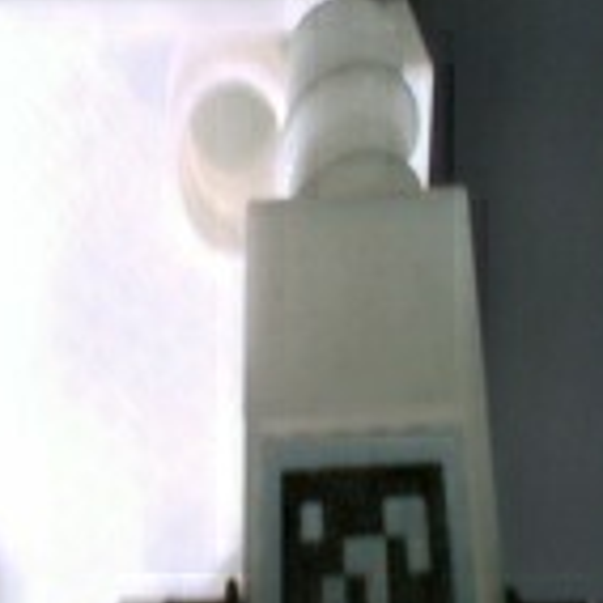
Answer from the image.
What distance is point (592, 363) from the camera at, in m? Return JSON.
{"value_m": 0.220}
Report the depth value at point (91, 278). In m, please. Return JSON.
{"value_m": 0.192}
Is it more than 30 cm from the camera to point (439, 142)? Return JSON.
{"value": false}
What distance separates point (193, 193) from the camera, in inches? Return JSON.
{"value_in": 7.4}
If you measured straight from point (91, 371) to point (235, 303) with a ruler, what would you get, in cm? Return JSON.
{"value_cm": 4.4}
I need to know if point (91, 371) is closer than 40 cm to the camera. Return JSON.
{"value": true}
